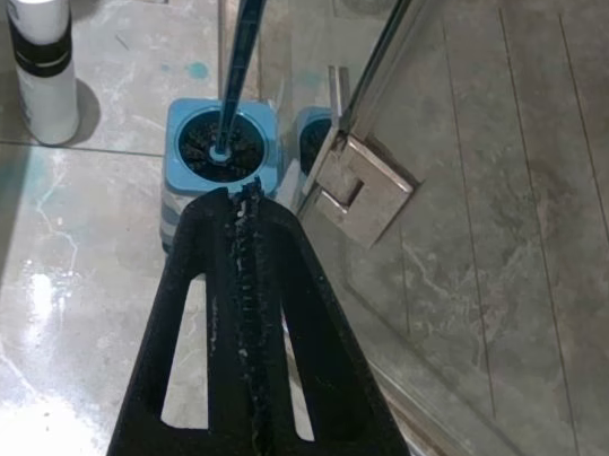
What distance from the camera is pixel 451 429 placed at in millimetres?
700

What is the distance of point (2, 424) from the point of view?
0.665 meters

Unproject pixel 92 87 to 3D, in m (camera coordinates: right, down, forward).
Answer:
(-0.259, -0.172, 0.861)

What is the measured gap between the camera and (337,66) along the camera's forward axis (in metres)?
0.511

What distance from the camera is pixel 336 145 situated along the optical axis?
499mm

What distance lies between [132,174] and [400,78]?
0.464 meters

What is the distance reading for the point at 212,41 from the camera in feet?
3.103

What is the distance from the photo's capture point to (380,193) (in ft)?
1.646

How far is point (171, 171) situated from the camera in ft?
2.083

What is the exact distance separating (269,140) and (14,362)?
337 mm

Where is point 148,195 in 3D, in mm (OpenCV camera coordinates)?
(-177, -37, 810)

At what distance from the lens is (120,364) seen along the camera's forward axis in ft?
2.344

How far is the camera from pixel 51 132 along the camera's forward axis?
78.5cm

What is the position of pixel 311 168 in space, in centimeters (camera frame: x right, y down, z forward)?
(0.3, -4.3, 54.3)
